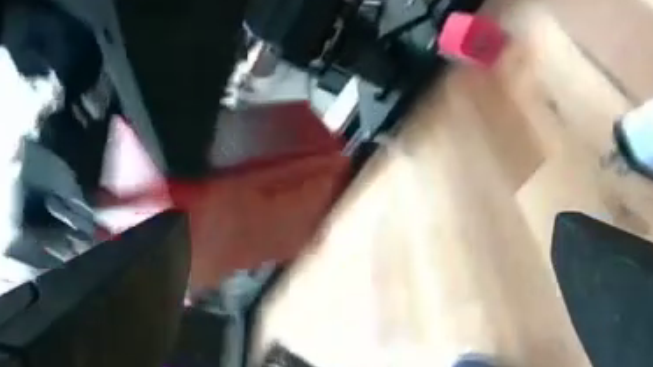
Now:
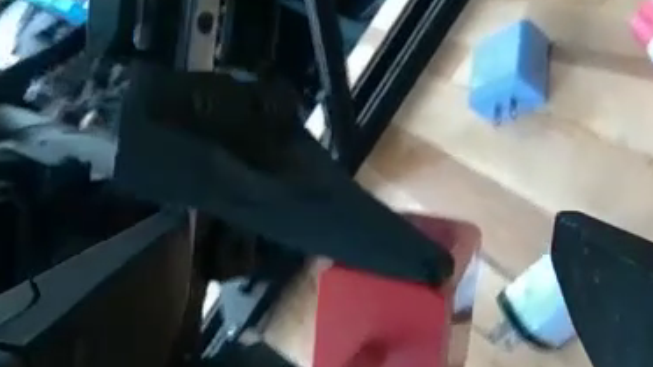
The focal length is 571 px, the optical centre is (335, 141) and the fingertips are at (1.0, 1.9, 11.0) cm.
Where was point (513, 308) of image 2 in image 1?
[625, 140]
